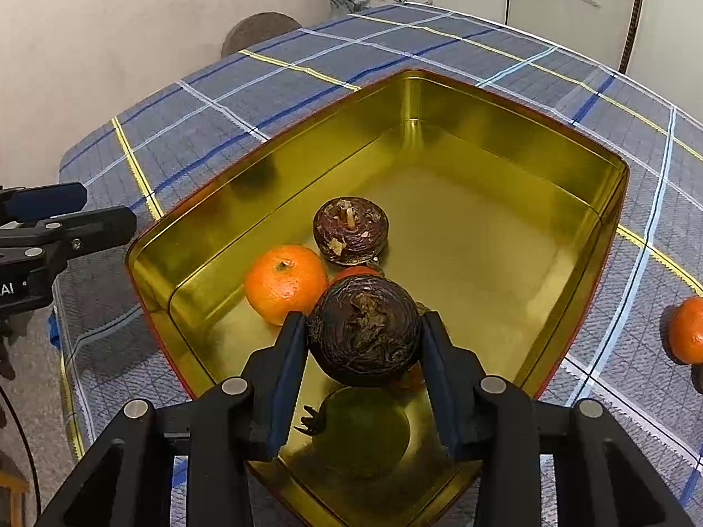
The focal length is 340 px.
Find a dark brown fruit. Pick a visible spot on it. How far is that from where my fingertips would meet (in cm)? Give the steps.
Where the fingertips would meet: pixel (363, 327), depth ≈ 12.9 cm
Dark brown fruit: pixel (351, 227), depth ≈ 17.2 cm
Forward = object depth − fingertip depth = 17.2 − 12.9 = 4.3 cm
Right of the fingertips ≈ -0.6 cm
Down from the fingertips ≈ -4.0 cm
Distance = √(forward² + right² + down²) = √(4.3² + (-0.6)² + (-4.0)²) = 5.9 cm
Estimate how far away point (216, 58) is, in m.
1.369
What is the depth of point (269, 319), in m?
0.150
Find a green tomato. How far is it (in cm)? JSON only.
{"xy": [363, 433], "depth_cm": 10.2}
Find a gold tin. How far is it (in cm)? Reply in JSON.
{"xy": [574, 239], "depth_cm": 18.3}
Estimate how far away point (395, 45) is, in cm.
40.1
